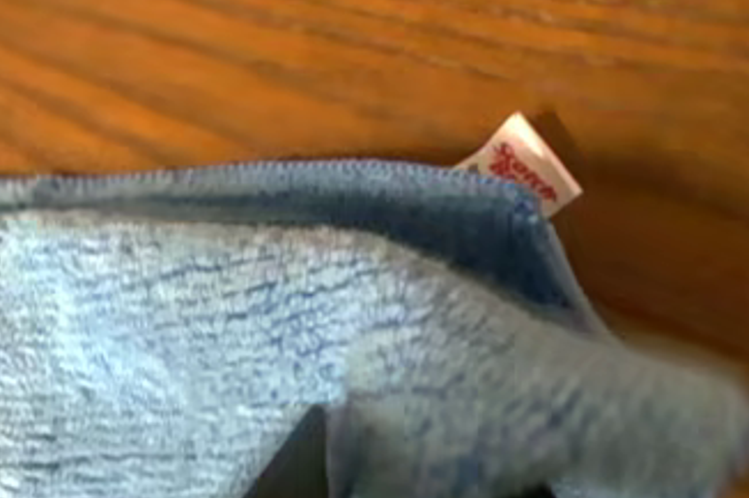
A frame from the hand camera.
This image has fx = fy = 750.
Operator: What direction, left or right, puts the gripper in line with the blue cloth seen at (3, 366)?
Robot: Left
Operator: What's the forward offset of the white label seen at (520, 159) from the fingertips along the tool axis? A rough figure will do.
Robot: 0.07 meters
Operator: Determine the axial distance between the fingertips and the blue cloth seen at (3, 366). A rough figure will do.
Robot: 0.06 meters
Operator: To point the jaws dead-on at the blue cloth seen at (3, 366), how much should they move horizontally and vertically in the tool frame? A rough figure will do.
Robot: Left: 0.09 meters and down: 0.04 meters
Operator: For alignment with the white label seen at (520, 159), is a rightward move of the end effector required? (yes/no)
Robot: Yes
